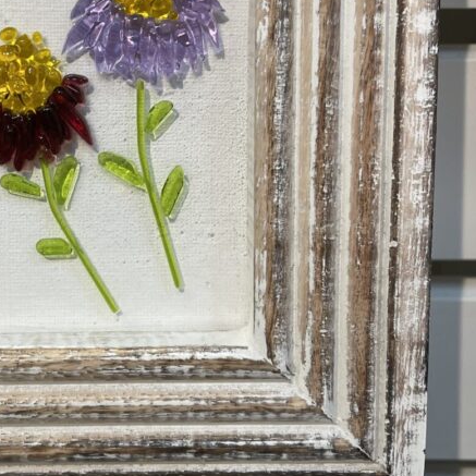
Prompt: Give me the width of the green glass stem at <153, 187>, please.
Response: 0.3 cm.

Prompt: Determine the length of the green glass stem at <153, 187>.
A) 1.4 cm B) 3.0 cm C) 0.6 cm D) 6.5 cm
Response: D

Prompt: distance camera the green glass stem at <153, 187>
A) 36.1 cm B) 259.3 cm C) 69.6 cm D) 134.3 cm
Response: A

